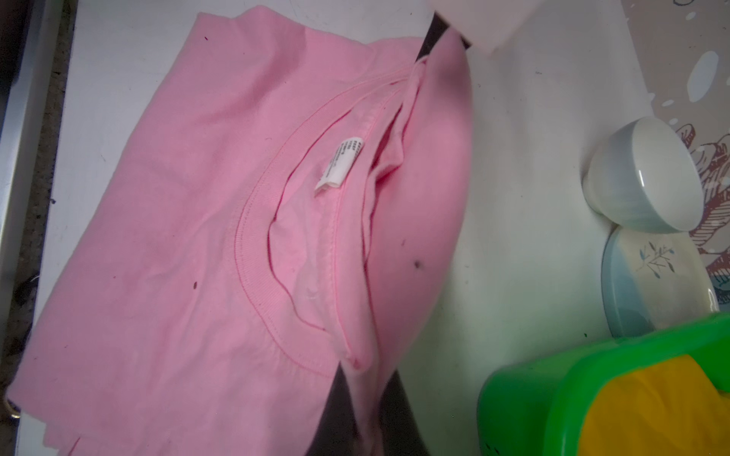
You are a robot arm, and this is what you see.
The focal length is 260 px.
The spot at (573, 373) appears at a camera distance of 14.4 cm.
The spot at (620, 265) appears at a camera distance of 29.8 cm.
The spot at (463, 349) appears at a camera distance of 22.1 cm.
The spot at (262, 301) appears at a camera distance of 14.5 cm.
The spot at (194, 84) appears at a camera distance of 17.9 cm.
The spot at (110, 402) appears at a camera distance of 12.9 cm.
